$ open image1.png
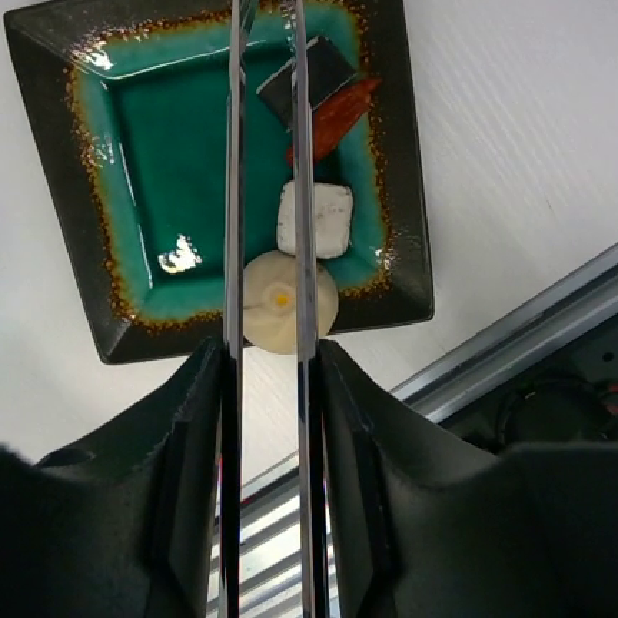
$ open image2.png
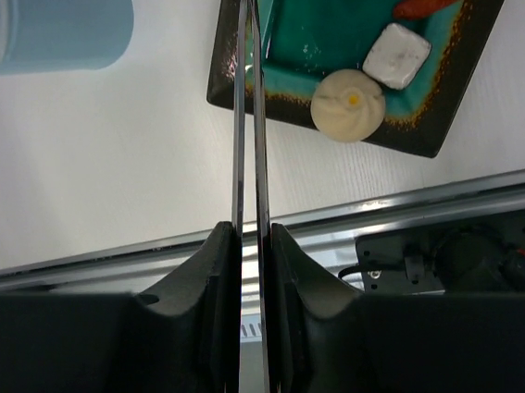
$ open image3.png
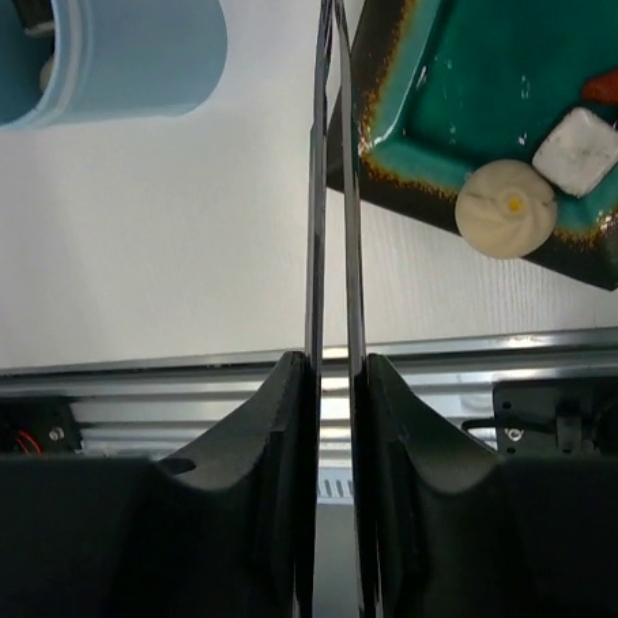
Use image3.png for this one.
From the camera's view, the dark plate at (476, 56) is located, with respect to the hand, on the right.
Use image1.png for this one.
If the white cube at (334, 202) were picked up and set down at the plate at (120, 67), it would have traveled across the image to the left.
